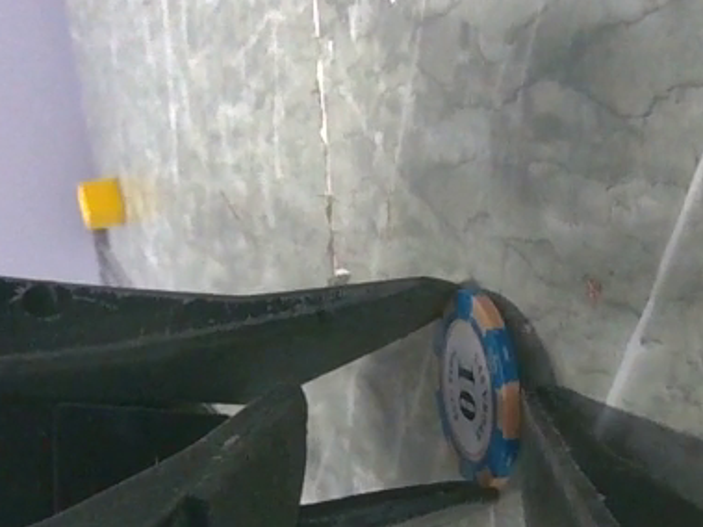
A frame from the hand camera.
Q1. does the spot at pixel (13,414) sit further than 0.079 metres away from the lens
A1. yes

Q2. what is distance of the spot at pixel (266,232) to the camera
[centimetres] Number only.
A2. 28.8

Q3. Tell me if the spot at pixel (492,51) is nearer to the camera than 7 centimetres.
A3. no

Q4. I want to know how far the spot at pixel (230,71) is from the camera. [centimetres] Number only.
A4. 28.9

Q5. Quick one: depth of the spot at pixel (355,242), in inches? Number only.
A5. 8.5

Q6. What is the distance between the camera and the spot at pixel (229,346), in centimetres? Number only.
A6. 17.0

